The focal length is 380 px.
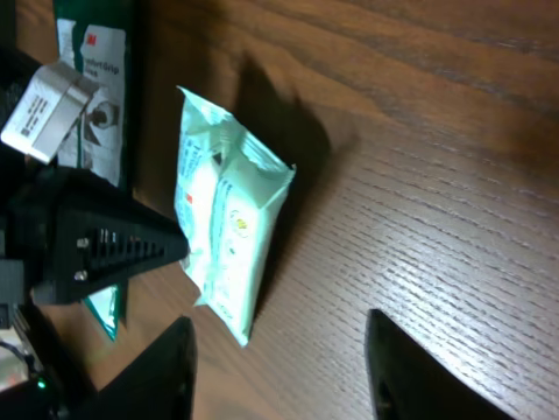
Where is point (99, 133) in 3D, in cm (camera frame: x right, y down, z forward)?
(-13.9, -5.9, 28.8)

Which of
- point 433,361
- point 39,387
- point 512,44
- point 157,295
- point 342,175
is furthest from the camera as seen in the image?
point 39,387

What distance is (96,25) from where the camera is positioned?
0.894 ft

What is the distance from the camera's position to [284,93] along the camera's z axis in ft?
0.601

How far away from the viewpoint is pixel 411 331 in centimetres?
15.6

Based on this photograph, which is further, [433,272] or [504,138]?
[433,272]

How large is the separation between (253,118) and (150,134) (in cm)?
10.4

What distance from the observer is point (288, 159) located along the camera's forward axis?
0.187 meters

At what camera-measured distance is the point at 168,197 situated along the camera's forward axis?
263 mm

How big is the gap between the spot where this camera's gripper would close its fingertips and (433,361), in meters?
0.040

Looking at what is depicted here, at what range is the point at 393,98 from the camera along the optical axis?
0.486ft

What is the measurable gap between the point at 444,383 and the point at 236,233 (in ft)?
0.427

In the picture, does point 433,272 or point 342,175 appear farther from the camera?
point 342,175

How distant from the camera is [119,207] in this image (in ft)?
0.716

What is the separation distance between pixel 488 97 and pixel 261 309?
0.153 metres

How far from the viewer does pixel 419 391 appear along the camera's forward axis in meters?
0.061

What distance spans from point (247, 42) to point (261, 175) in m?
0.076

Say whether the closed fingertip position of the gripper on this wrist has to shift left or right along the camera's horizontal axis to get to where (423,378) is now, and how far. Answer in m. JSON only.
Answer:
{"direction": "right", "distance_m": 0.026}

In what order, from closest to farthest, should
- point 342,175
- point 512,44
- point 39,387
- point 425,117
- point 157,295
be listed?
1. point 512,44
2. point 425,117
3. point 342,175
4. point 157,295
5. point 39,387

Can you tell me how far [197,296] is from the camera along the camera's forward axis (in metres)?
0.256

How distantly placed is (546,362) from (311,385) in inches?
4.34

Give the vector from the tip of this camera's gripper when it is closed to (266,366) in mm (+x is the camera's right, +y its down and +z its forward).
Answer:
(-6, 57, 125)

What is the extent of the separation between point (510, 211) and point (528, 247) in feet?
0.042

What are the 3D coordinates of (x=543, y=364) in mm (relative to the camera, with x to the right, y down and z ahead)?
(88, 52, 127)

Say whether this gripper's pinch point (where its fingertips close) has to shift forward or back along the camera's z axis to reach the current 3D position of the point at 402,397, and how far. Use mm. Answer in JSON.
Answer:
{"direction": "back", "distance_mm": 26}

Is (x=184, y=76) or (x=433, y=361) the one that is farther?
(x=184, y=76)

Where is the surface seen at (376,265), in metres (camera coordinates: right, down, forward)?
(0.042, 0.024, 0.163)
